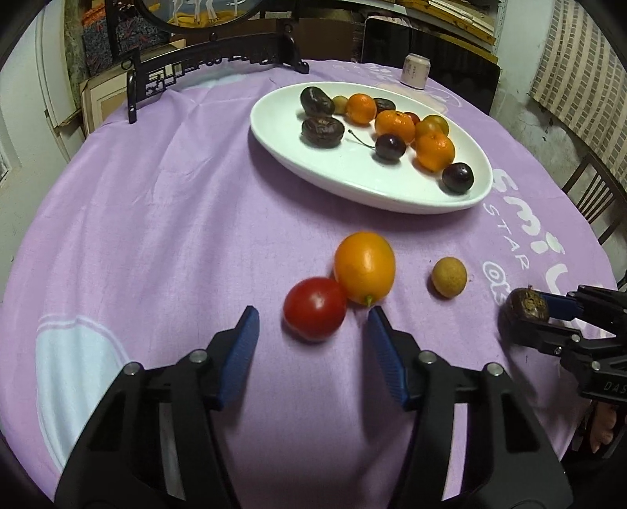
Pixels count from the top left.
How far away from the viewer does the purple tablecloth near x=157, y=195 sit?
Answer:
17.2 centimeters from the camera.
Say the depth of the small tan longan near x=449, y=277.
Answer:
Somewhere near 13.0 centimeters.
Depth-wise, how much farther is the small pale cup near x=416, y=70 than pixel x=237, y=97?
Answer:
It's 10.0 centimeters farther away.
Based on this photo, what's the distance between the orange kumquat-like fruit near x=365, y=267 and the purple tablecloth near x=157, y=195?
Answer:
About 17.7 centimeters.
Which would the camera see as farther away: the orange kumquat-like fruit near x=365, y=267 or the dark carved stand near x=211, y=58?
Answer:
Farther: the dark carved stand
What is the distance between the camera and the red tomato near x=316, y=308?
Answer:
Depth: 10.6 centimeters.
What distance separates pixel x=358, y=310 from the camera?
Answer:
That's 13.2 centimeters.
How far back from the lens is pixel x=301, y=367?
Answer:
11.0 centimeters, roughly.
